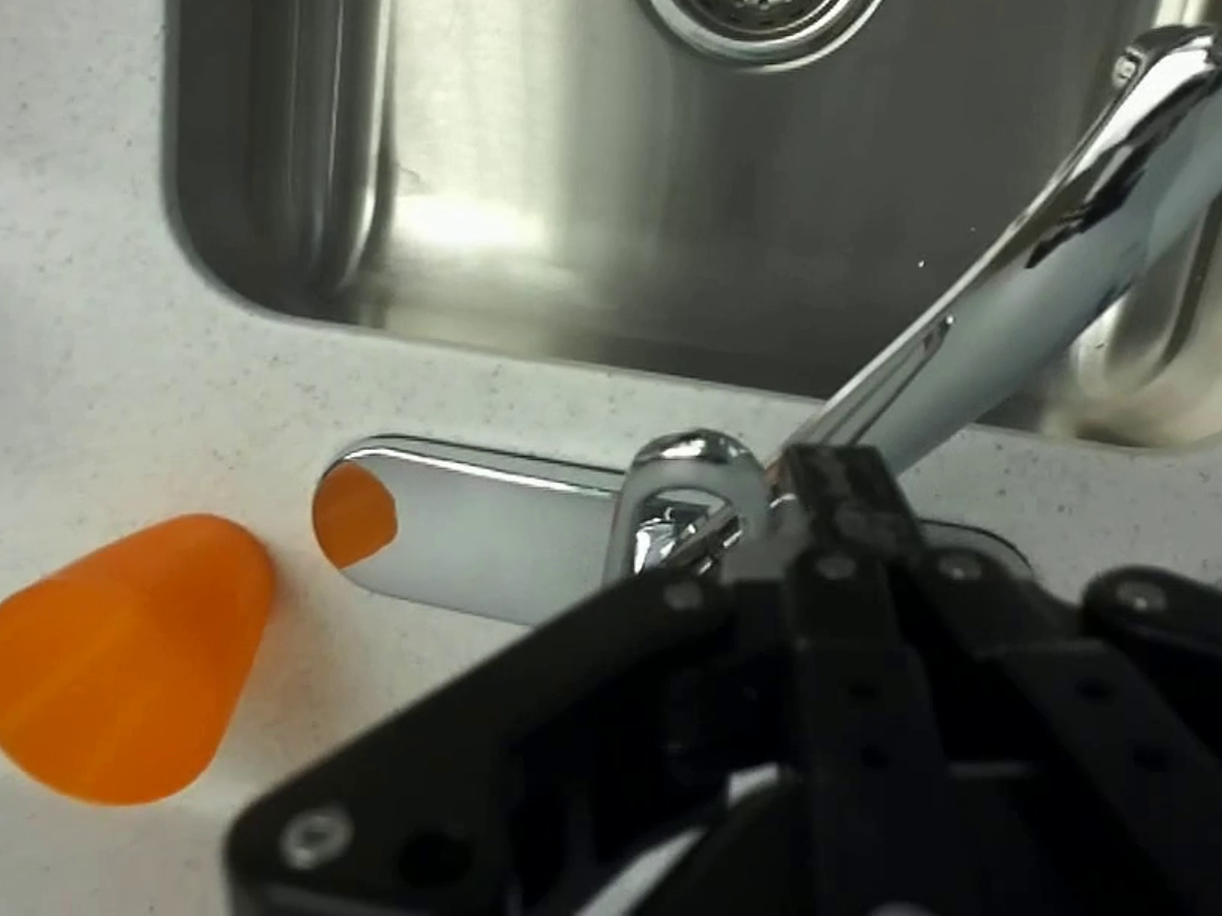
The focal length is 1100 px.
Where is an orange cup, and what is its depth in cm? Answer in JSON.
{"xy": [111, 658], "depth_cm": 32.1}
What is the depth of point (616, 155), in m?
0.502
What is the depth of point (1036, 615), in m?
0.119
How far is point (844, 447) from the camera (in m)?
0.165
